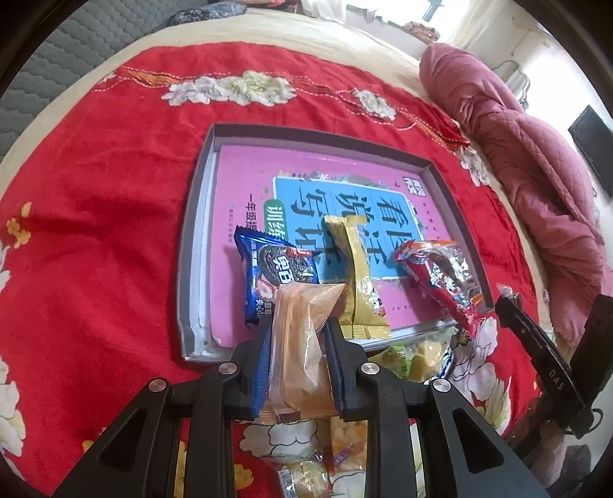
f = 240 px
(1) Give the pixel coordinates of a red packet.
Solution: 441,279
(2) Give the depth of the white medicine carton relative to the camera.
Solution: The camera can't see the white medicine carton from here.
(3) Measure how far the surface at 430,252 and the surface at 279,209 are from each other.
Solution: 15.5 centimetres
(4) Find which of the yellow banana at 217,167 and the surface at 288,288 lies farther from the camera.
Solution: There isn't a yellow banana in this view.
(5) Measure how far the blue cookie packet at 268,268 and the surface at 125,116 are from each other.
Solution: 30.2 centimetres
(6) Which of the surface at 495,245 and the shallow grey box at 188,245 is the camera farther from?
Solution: the surface at 495,245
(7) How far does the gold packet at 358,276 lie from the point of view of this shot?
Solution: 16.1 centimetres
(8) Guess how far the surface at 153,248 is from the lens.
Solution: 16.1 centimetres
